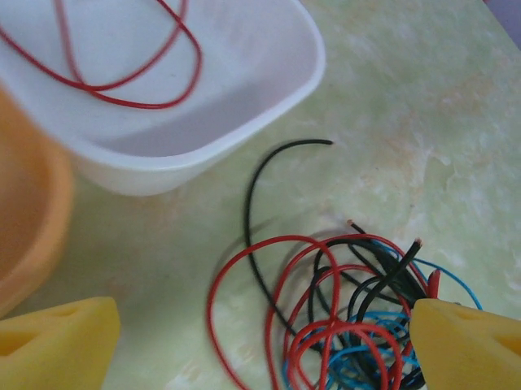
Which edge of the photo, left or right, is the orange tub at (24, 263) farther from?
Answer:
Right.
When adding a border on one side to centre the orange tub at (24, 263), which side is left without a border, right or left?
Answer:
Right.
